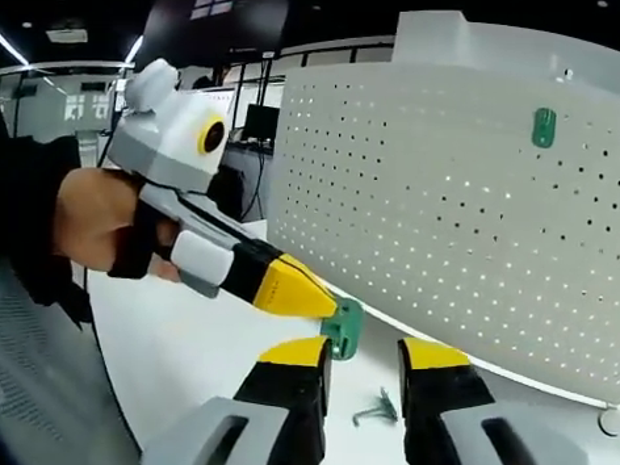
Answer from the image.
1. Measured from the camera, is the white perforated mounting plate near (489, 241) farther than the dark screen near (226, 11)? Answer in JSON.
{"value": false}
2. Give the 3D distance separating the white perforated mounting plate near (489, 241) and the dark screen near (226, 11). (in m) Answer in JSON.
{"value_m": 0.802}
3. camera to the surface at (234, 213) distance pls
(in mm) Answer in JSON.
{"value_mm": 2753}
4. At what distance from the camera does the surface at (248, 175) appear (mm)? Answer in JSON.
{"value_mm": 2629}
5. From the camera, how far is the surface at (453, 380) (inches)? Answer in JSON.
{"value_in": 2.6}
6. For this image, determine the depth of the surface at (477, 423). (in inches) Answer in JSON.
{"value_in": 1.7}
